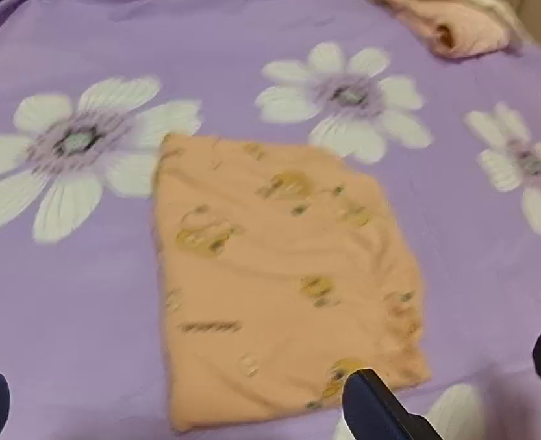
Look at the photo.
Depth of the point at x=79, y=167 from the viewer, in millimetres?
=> 341
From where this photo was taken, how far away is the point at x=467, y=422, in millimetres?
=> 242
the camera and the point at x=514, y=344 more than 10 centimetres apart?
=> yes
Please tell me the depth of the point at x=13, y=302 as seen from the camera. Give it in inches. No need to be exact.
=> 9
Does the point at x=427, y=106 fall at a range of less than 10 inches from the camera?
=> no
